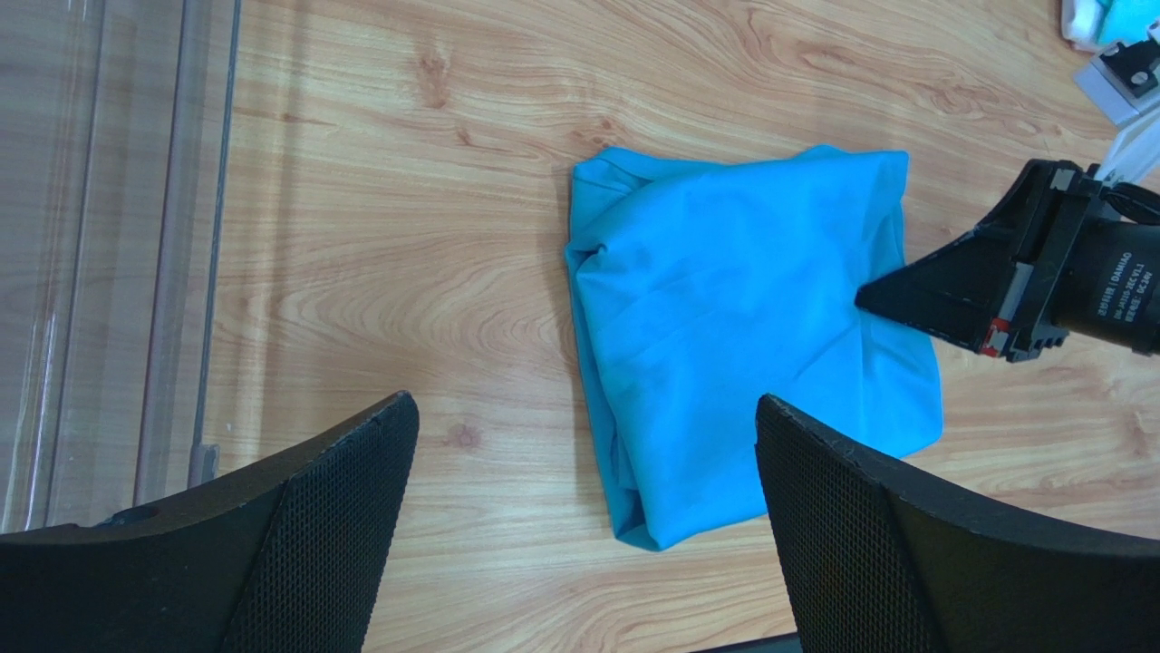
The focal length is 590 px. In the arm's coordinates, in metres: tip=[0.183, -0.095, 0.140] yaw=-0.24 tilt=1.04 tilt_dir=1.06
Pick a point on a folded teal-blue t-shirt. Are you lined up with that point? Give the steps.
Folded teal-blue t-shirt: pixel (736, 313)
Spot straight below the gripper: (467, 400)
Gap right in the picture ~ 0.139 m
Gap up in the picture ~ 0.046 m
Picture right, in the arm's axes = (cos(yaw), sin(yaw)) = (cos(-0.24), sin(-0.24)) = (0.971, -0.238)
Picture up, in the arm's axes = (-sin(yaw), cos(yaw)) = (0.238, 0.971)
Move = gap right * picture right + gap up * picture up = 0.139 * (0.971, -0.238) + 0.046 * (0.238, 0.971) = (0.146, 0.012) m
Target = tip + move = (0.183, -0.095) + (0.146, 0.012) = (0.329, -0.083) m
Length of the move = sqrt(0.146**2 + 0.012**2) = 0.146 m
Lined up (within 0.02 m)? 0.146 >= 0.02, so no
